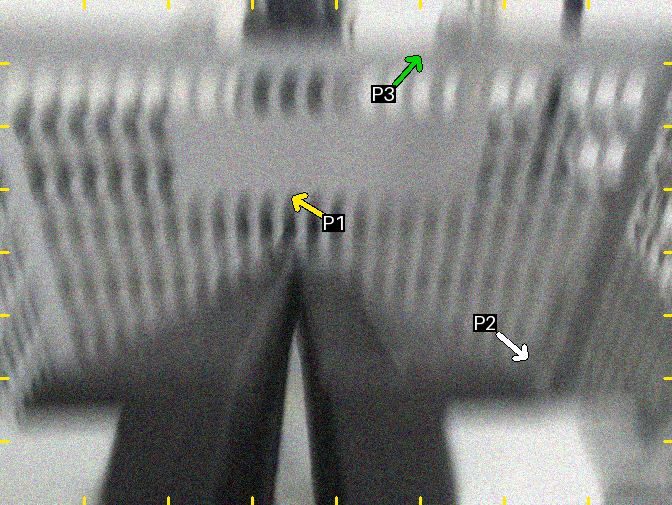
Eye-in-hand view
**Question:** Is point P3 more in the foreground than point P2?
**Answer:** Yes

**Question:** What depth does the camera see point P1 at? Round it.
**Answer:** 46 cm

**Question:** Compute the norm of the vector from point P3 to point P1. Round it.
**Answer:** 12 cm

